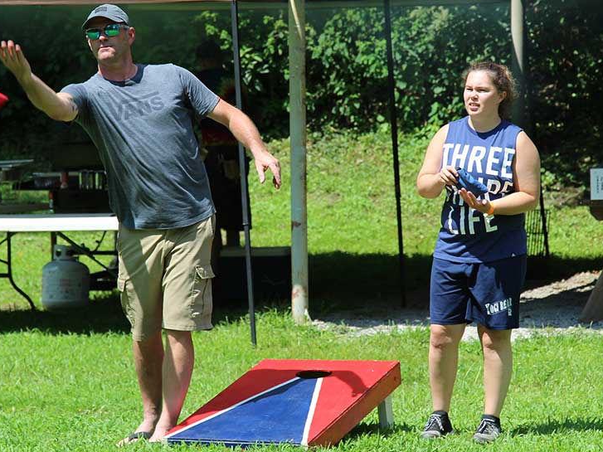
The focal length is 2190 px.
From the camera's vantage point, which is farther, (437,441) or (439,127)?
(439,127)

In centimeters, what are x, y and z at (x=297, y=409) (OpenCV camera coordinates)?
(-2, 72, 857)

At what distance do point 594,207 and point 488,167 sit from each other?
6.20 m

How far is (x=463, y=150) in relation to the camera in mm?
8642

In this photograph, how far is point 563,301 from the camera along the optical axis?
16.9 metres

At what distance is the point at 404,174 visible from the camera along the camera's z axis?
2866 centimetres

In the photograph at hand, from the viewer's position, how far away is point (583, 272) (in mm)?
19817

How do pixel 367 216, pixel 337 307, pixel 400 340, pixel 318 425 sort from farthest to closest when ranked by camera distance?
pixel 367 216 → pixel 337 307 → pixel 400 340 → pixel 318 425

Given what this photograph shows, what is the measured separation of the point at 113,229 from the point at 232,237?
15.0ft

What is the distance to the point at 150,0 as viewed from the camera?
1360cm

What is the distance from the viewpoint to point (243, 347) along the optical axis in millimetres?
13515

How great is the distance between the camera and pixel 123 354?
1328 cm

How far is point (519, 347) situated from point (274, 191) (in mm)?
16244

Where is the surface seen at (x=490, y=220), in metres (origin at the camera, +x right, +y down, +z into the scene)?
(0.73, -0.02, 8.50)

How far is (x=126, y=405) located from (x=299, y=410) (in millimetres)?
2388

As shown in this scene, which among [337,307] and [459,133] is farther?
[337,307]

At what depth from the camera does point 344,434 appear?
8477 mm

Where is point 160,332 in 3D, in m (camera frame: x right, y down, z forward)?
(-0.58, 0.44, 8.94)

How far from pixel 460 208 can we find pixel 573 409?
6.51 ft

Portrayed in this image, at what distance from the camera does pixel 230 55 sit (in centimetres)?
3119

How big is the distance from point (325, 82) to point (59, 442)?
22224 mm

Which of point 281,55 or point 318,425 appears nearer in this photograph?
point 318,425

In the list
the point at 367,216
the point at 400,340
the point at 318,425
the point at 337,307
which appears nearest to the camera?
the point at 318,425
